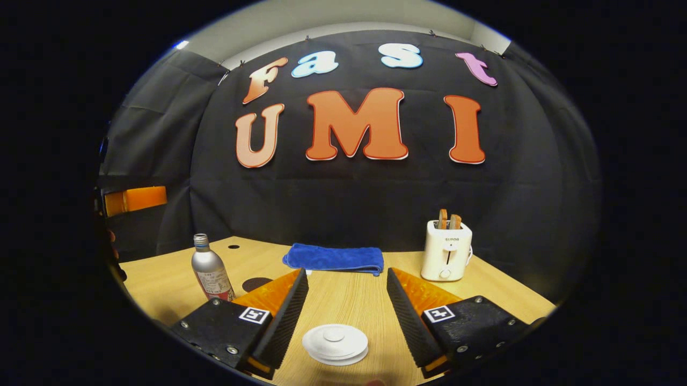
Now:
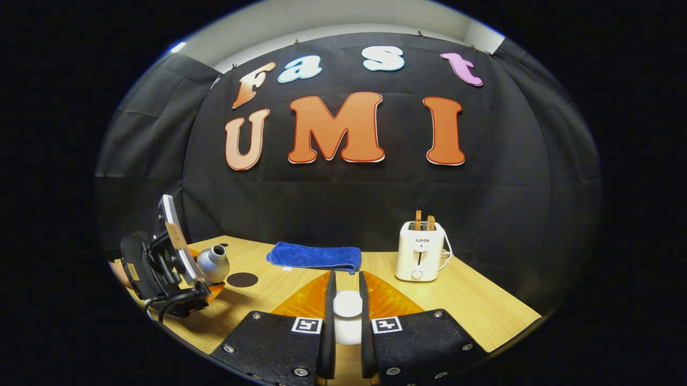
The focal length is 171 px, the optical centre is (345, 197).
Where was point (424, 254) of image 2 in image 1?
[453, 254]
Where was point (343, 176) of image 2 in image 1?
[364, 173]
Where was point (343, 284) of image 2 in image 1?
[369, 286]
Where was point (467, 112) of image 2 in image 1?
[485, 111]
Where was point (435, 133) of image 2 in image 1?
[456, 131]
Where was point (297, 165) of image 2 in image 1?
[315, 163]
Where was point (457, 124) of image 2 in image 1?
[476, 122]
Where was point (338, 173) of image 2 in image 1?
[358, 171]
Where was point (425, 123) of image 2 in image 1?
[447, 120]
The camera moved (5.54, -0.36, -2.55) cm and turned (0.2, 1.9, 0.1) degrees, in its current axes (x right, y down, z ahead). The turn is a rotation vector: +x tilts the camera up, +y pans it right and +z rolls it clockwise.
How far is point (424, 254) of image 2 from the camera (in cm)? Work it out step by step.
In image 1: (453, 254)
Lens distortion: too large to triangulate
Depth: about 35.9 cm
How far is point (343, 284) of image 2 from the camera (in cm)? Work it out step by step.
In image 1: (369, 286)
Lens distortion: too large to triangulate
Depth: about 39.7 cm
